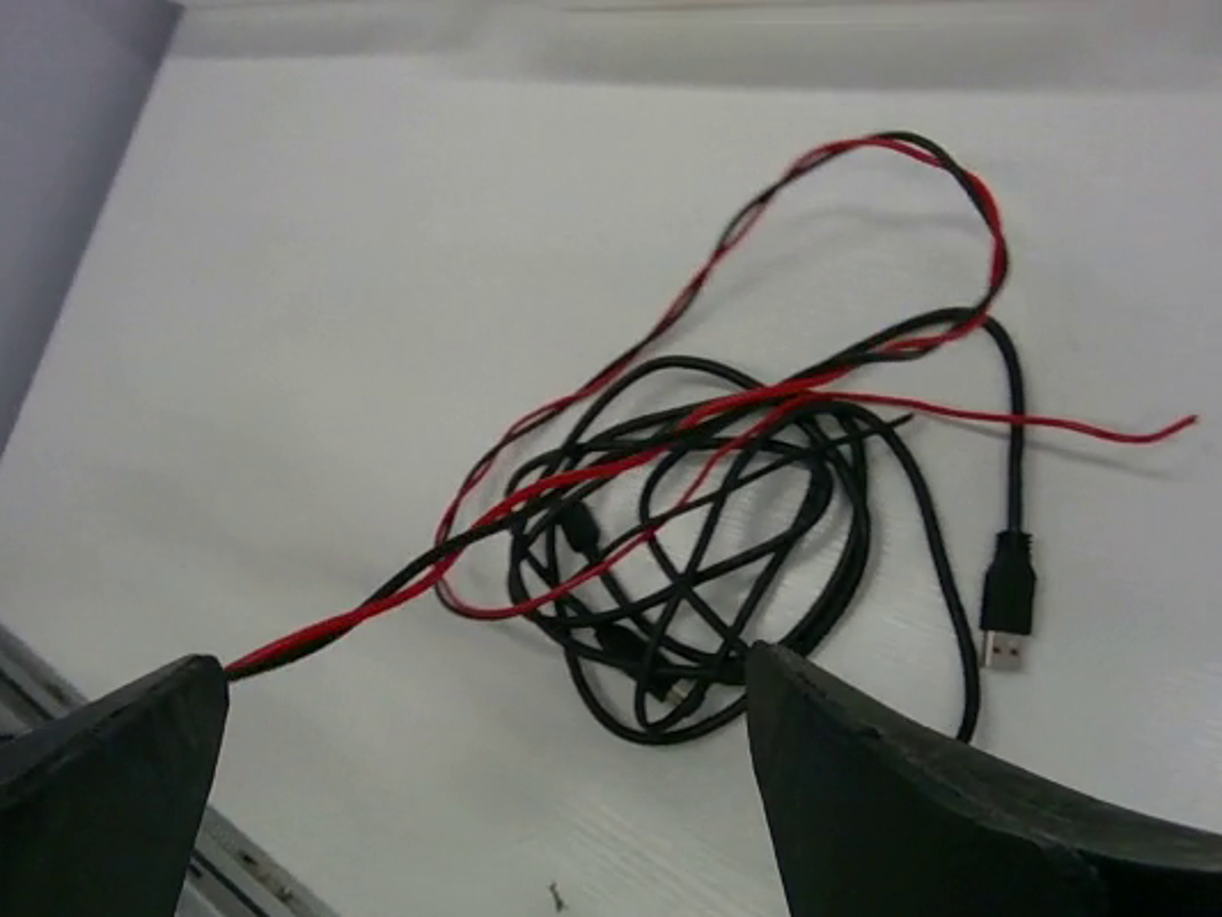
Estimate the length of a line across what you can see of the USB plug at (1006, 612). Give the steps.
True size: about 4.7 cm
Edge pixels: (999, 670), (1016, 533)
Apparent size = sqrt((1016 - 999)^2 + (670 - 533)^2) = 138 px
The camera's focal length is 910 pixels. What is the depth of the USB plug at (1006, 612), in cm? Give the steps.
Depth = focal length * true size / apparent size = 910 * 4.7 / 138 = 31.0 cm
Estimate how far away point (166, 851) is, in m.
0.12
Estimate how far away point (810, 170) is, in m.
0.38
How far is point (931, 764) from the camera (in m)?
0.09
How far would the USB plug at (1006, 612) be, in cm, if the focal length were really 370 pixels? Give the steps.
Depth = focal length * true size / apparent size = 370 * 4.7 / 138 = 12.6 cm
